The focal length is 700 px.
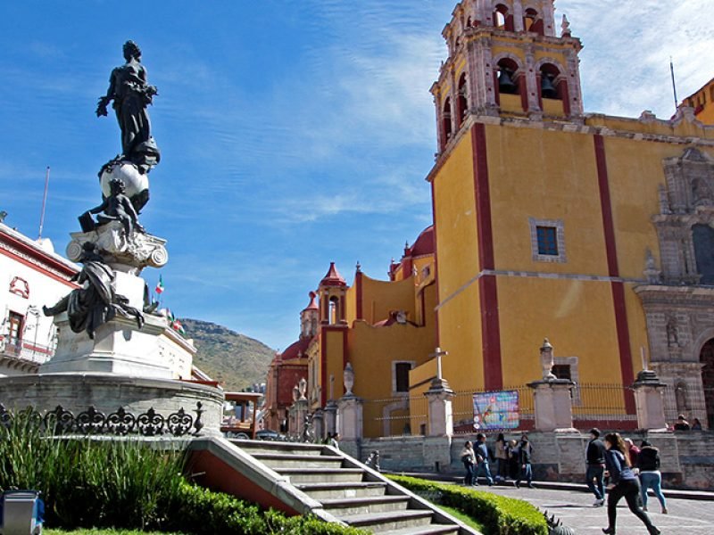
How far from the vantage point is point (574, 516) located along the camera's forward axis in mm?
11438

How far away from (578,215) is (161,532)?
23.3 metres

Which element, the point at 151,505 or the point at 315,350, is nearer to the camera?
the point at 151,505

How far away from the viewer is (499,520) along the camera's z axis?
8.55 m

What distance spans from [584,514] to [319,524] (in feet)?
23.2

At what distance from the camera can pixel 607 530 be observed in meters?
9.27

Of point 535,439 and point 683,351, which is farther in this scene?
point 683,351

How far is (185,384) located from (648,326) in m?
21.8

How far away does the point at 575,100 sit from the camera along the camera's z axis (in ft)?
94.0

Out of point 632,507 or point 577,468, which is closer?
point 632,507

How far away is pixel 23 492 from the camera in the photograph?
18.7ft

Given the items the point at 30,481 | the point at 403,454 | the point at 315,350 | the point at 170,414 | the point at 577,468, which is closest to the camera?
the point at 30,481

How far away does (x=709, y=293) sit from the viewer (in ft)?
87.6

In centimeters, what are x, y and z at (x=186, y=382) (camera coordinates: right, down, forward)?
(-213, 144, 876)

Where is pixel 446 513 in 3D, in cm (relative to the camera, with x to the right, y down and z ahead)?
(111, 304, 868)

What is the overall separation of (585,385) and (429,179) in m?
12.3

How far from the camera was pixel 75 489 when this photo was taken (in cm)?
684

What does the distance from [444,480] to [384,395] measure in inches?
630

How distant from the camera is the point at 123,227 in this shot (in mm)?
10156

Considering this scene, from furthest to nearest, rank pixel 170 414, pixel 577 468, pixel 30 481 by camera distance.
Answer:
1. pixel 577 468
2. pixel 170 414
3. pixel 30 481

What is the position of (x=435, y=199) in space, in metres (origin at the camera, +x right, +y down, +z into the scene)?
(3.55, -3.06, 31.56)

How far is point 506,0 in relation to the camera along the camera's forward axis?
30.3 meters

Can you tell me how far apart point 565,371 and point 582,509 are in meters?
13.0
